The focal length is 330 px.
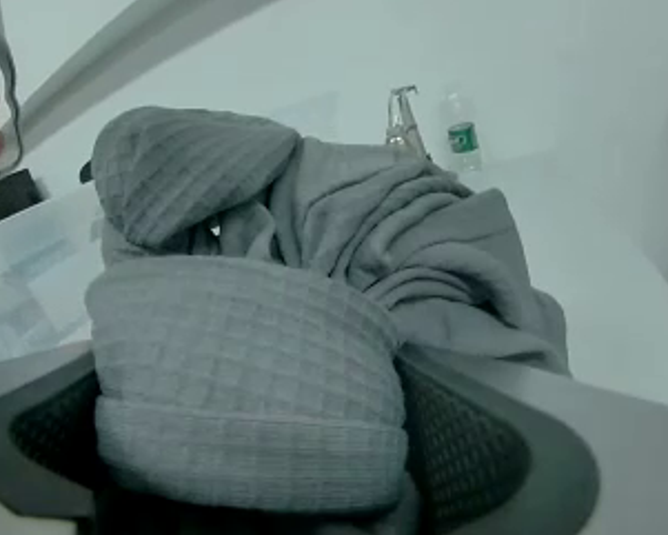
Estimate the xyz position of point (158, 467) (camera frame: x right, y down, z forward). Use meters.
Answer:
(-0.033, 0.042, 0.060)

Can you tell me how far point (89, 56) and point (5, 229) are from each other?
99.5 centimetres

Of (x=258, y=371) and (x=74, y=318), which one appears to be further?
(x=74, y=318)

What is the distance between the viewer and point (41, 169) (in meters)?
1.424

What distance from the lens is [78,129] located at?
117.0cm

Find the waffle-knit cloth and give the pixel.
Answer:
(318, 231)

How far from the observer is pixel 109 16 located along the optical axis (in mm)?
689

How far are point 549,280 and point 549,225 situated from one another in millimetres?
147

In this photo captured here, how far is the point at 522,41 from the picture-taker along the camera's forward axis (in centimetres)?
64.9

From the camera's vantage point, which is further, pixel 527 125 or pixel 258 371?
pixel 527 125

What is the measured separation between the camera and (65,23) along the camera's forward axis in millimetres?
731

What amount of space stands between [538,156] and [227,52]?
0.910 meters

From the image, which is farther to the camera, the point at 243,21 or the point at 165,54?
the point at 165,54

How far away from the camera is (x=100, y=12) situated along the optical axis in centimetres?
68.7

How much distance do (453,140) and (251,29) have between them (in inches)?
24.96

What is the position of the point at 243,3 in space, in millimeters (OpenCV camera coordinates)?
(-233, -737, 733)

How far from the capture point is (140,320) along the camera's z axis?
6.6cm

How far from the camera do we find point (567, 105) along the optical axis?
2.320ft
